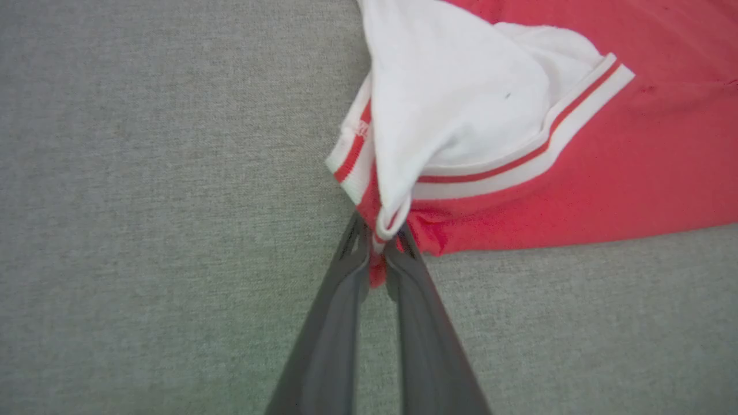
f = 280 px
Relative to the camera, the folded-over white sleeve at (455,109) sits at a depth of 4 inches.
In this photo, of point (527,102) and point (83,67), the more distant one is point (83,67).
The folded-over white sleeve at (455,109) and point (512,264) sit about 3 inches from each other.
From the camera's viewpoint, the closer of point (512,264) and point (565,32) is point (512,264).
The camera sees point (206,68) at a depth of 5 inches.
The depth of point (67,21) is 5 inches.
Point (346,209) appears at a camera distance of 5 inches.
Between point (346,209) and point (565,32), the distance is 6 inches.
